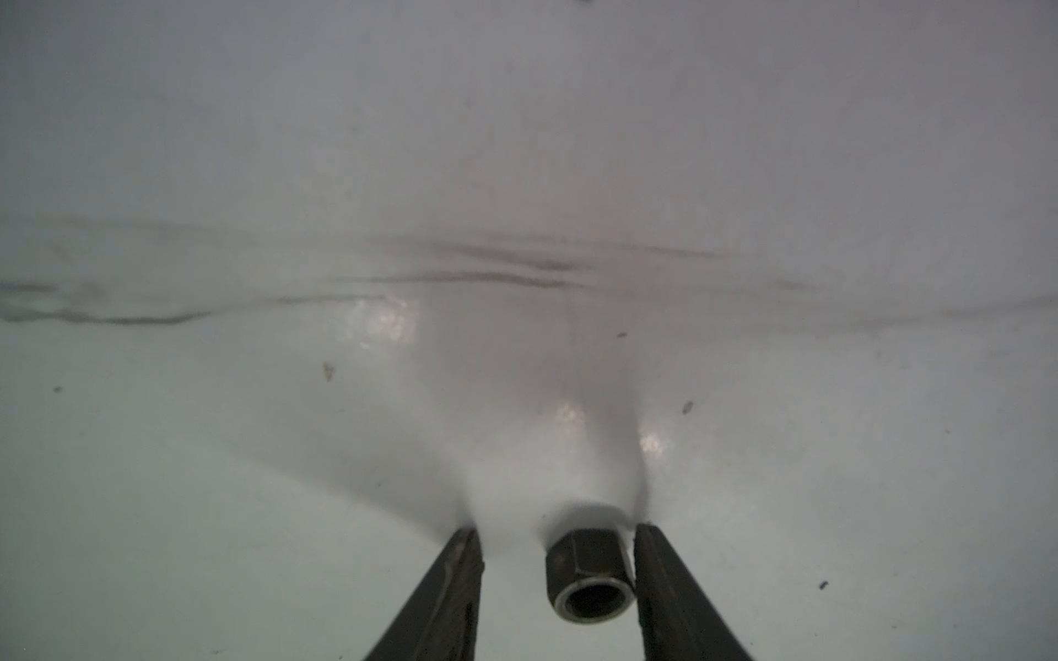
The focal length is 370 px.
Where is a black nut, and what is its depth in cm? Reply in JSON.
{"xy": [589, 573], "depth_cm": 8.8}
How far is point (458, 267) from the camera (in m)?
0.059
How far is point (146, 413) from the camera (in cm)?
6.8
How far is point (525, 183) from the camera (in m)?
0.054
